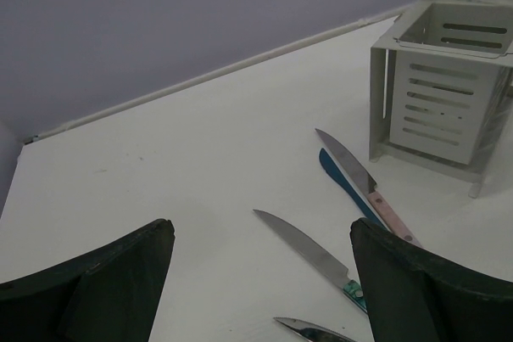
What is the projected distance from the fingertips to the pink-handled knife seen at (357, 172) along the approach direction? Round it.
Something like 15 centimetres.

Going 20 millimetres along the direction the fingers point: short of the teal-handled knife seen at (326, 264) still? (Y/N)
Y

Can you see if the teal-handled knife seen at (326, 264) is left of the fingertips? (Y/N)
N

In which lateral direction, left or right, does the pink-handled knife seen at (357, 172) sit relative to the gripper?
My answer: right.

